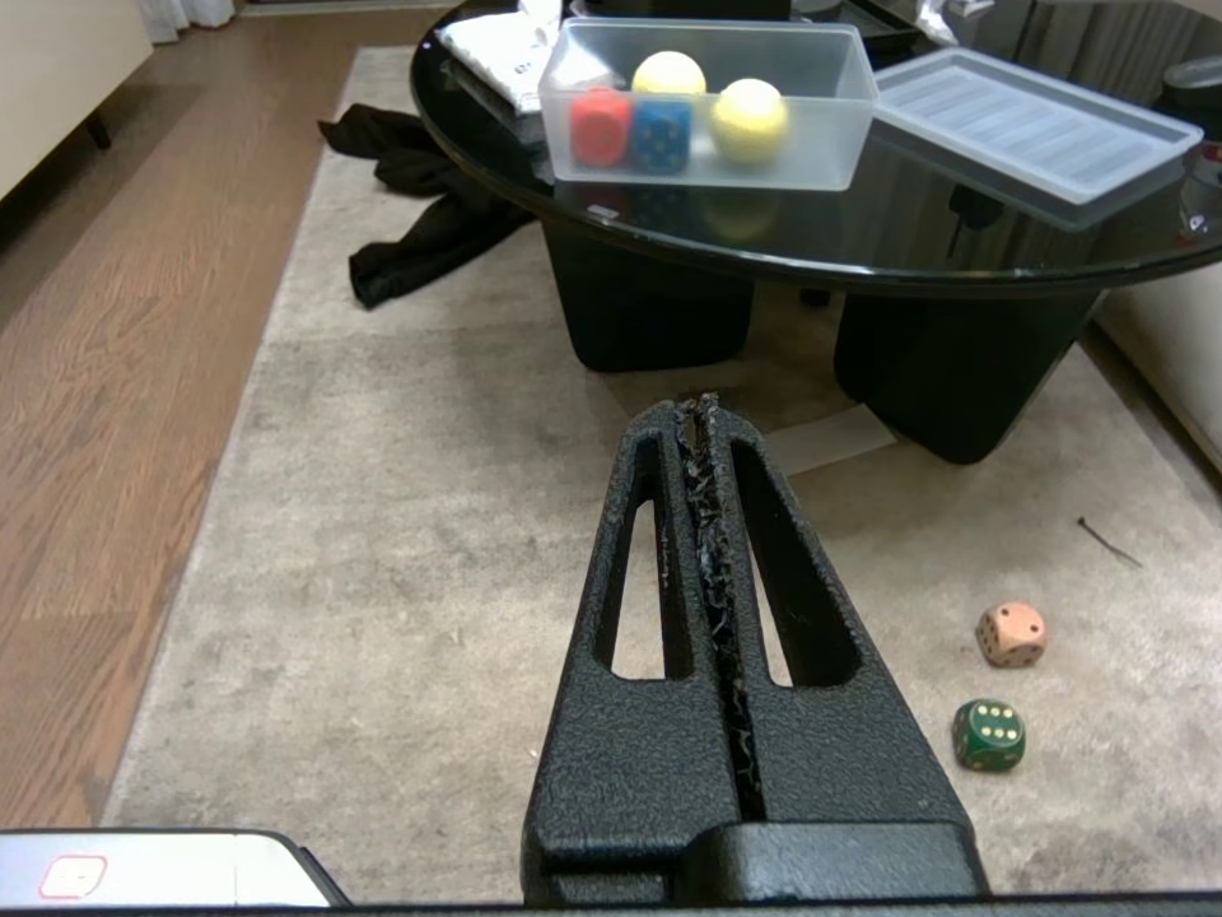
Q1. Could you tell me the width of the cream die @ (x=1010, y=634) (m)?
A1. 0.06 m

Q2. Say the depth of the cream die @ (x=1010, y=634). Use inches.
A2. 31 in

